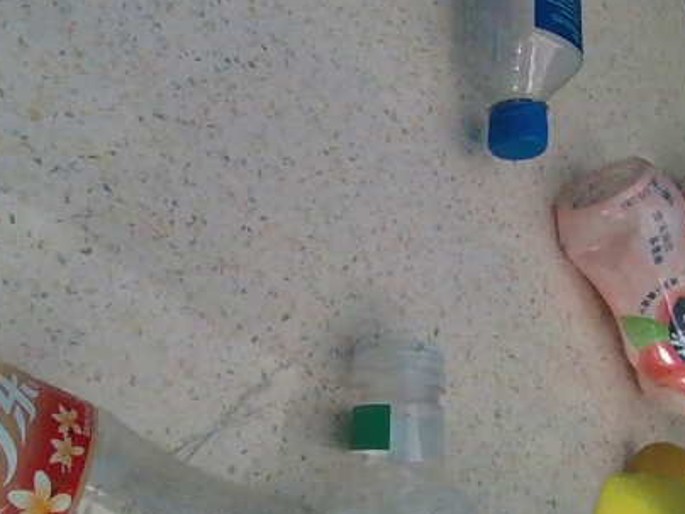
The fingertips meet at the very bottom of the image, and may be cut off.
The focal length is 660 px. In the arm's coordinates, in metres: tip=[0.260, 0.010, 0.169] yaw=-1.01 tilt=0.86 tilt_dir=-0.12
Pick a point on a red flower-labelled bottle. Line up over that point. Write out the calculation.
Red flower-labelled bottle: at (21, 504)
Where the gripper would land: (62, 440)
Offset right in the picture ≈ -0.011 m
Offset up in the picture ≈ -0.016 m
Picture right, in the arm's axes = (cos(yaw), sin(yaw)) = (cos(-1.01), sin(-1.01)) = (0.532, -0.847)
Picture up, in the arm's axes = (-sin(yaw), cos(yaw)) = (0.847, 0.532)
Move = offset right × picture right + offset up × picture up = -0.011 × (0.532, -0.847) + (-0.016) × (0.847, 0.532) = (-0.019, 0.001) m
New position = tip + move = (0.260, 0.010) + (-0.019, 0.001) = (0.241, 0.011) m
Length of the move = √((-0.019)² + 0.001²) = 0.019 m
Already lined up (within 0.02 m)? 0.019 < 0.02, so yes
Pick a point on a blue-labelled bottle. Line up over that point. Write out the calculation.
Blue-labelled bottle: at (529, 11)
Where the gripper would land: (62, 440)
Offset right in the picture ≈ 0.226 m
Offset up in the picture ≈ 0.197 m
Picture right, in the arm's axes = (cos(yaw), sin(yaw)) = (cos(-1.01), sin(-1.01)) = (0.532, -0.847)
Picture up, in the arm's axes = (-sin(yaw), cos(yaw)) = (0.847, 0.532)
Move = offset right × picture right + offset up × picture up = 0.226 × (0.532, -0.847) + 0.197 × (0.847, 0.532) = (0.287, -0.087) m
New position = tip + move = (0.260, 0.010) + (0.287, -0.087) = (0.547, -0.077) m
Length of the move = √(0.287² + (-0.087)²) = 0.300 m
Already lined up (within 0.02 m)? 0.300 ≥ 0.02, so no
